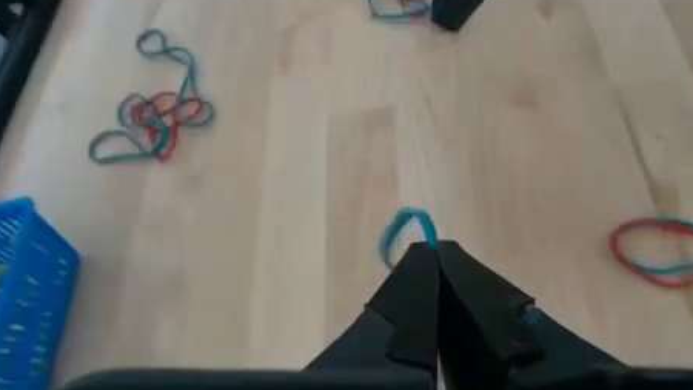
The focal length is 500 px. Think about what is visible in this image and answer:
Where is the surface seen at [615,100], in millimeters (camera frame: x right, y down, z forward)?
(165, -58, 292)

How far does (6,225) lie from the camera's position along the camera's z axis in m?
0.34

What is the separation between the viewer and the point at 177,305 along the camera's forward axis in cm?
31.8

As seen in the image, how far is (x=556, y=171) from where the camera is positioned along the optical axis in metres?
0.28

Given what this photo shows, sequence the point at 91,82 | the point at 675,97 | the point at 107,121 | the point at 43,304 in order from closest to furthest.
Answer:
1. the point at 675,97
2. the point at 43,304
3. the point at 107,121
4. the point at 91,82

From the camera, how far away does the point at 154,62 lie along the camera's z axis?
1.457ft

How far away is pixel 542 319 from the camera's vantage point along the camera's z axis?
0.225 ft

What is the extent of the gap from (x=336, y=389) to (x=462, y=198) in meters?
0.27

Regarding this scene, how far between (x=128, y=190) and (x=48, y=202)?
0.07 m

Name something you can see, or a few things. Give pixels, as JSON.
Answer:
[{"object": "teal band", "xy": [408, 228]}]

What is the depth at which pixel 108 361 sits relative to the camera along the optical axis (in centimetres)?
31.4

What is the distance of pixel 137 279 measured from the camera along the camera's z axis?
1.107 ft

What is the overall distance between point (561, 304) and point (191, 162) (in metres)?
0.27

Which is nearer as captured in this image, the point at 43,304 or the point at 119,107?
the point at 43,304

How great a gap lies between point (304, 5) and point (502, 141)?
0.22m

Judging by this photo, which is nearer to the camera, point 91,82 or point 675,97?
point 675,97

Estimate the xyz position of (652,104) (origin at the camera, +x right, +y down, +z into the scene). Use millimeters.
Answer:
(184, -55, 283)

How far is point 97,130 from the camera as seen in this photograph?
423 mm
